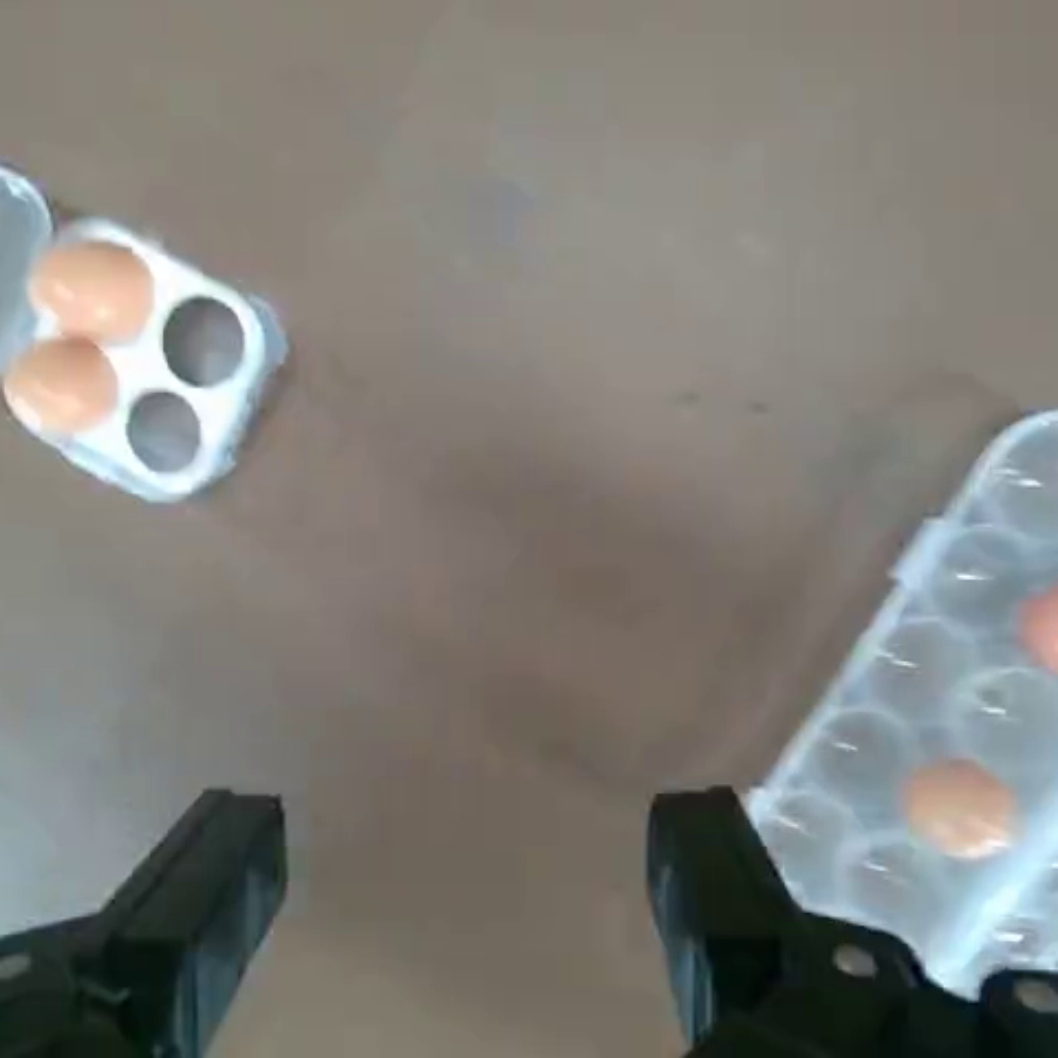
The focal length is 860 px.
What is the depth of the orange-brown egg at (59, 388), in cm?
35.8
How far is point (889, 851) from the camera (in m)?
0.402
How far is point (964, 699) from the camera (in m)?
0.380
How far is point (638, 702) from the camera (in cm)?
41.8
